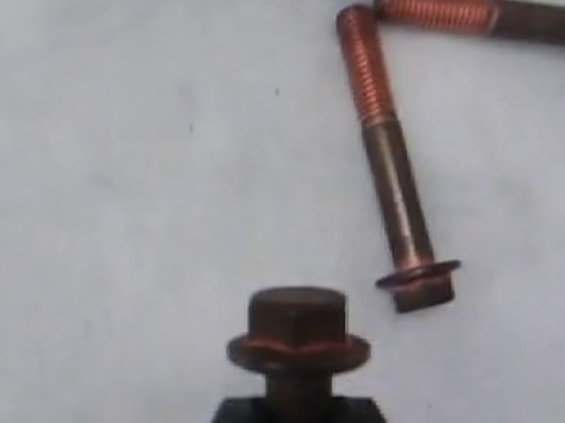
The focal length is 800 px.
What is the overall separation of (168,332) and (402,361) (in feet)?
0.198

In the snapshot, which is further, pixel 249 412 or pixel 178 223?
pixel 178 223

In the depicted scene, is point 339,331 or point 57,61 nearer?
point 339,331

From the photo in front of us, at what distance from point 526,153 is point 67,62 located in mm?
122

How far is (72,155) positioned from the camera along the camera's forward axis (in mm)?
194

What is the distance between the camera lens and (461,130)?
0.706 feet

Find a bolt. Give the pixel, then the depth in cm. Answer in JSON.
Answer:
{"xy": [300, 334], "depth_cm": 10.3}

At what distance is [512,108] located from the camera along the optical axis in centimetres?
21.9

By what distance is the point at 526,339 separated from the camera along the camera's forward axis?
0.697 feet

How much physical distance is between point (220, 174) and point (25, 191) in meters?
0.047

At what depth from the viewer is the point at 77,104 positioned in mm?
196

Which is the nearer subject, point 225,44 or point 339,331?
point 339,331

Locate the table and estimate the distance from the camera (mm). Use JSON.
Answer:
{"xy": [13, 134], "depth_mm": 192}

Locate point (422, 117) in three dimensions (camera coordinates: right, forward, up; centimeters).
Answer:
(3.7, 21.4, 2.5)

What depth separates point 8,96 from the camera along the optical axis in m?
0.193

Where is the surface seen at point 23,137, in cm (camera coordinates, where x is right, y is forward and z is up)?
(-6.1, 19.3, 1.7)

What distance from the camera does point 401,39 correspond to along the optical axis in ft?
0.704

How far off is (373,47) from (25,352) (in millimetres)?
113

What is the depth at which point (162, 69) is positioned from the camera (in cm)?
20.1
